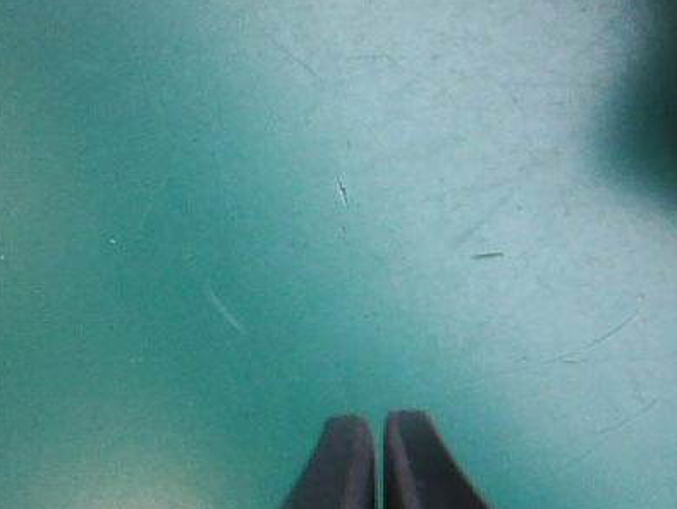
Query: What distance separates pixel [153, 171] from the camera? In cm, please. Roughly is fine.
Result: It's about 29 cm away.
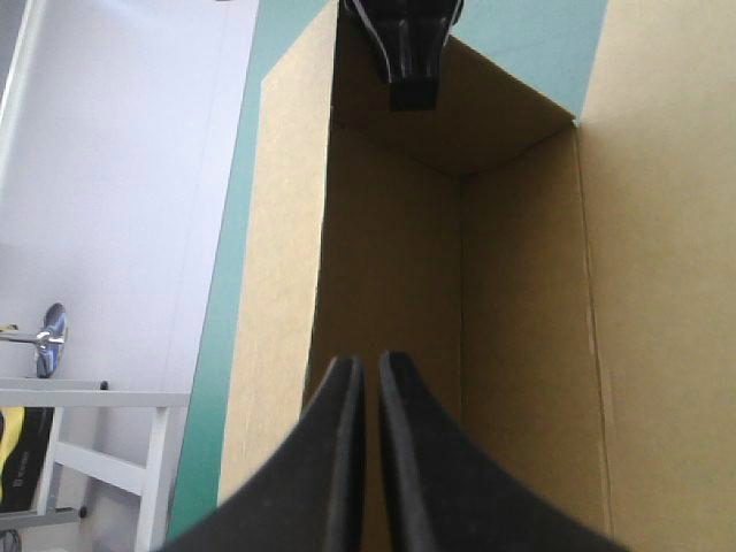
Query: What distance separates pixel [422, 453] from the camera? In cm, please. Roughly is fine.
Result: It's about 8 cm away.
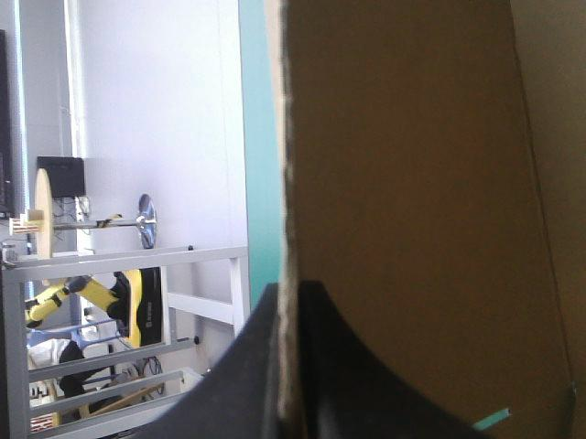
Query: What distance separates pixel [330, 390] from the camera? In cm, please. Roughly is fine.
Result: It's about 7 cm away.
